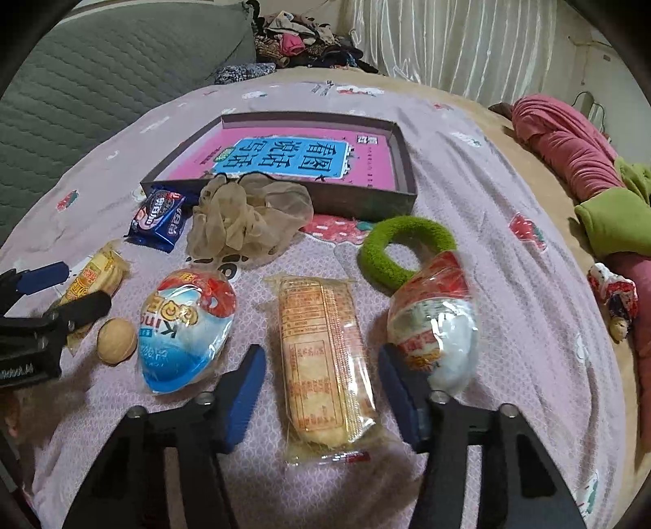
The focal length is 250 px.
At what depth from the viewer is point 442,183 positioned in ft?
0.888

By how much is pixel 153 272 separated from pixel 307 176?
0.621ft

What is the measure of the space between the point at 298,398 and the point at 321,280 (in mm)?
62

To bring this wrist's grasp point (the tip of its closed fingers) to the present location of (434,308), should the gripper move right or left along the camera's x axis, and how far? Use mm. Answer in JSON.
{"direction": "right", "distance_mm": 50}

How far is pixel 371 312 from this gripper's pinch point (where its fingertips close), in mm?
43

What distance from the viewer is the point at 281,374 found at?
12.7 cm

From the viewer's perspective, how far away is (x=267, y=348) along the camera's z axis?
13.7 centimetres

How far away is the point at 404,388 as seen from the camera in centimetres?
8.1

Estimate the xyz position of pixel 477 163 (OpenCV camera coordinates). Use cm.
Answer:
(25.5, -20.0, 32.0)

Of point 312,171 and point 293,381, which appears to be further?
point 312,171

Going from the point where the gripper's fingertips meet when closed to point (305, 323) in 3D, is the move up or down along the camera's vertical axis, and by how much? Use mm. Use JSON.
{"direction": "up", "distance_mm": 18}

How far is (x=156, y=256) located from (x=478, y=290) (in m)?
0.274

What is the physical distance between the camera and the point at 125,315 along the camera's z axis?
0.146 meters

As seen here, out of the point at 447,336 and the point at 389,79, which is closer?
the point at 447,336

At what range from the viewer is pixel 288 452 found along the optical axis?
96 millimetres

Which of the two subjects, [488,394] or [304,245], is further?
[304,245]

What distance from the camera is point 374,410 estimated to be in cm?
9.5

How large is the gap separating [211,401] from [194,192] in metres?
0.222

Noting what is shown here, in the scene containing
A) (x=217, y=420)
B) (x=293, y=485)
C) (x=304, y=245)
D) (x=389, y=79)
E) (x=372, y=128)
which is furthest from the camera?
(x=389, y=79)

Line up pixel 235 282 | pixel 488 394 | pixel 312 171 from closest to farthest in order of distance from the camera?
pixel 488 394 → pixel 235 282 → pixel 312 171

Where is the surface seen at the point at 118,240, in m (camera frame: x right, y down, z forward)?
(-0.219, -0.047, 0.197)

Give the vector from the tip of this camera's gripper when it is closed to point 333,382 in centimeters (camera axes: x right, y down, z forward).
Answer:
(0.3, 0.6, -2.8)

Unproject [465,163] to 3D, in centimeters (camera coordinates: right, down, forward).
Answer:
(22.7, -19.4, 31.9)

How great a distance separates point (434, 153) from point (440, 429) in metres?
0.389

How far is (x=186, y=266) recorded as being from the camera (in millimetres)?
177

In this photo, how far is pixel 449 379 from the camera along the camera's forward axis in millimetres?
97

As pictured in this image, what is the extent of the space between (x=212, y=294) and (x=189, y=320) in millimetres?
20
